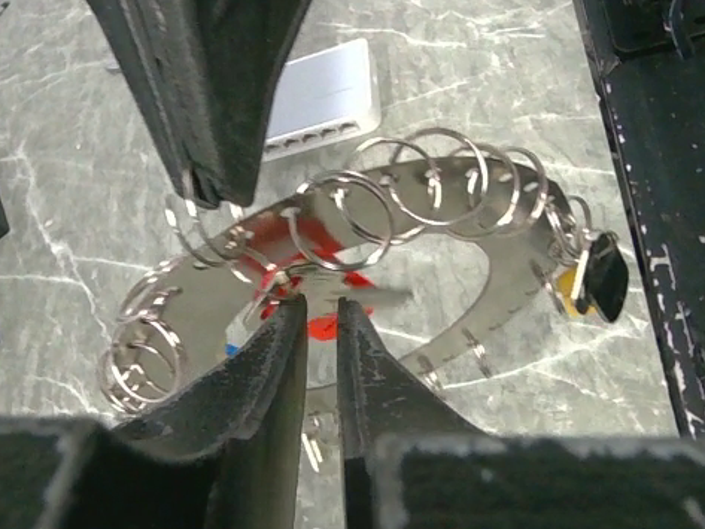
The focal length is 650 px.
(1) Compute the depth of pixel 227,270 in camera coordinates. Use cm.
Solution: 14.8 centimetres
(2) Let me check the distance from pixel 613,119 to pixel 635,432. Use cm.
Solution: 18.5 centimetres
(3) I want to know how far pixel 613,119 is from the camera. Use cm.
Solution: 39.0 centimetres
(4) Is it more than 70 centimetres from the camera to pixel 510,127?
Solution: no
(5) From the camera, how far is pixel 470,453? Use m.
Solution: 0.034 metres
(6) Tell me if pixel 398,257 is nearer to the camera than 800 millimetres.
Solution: yes
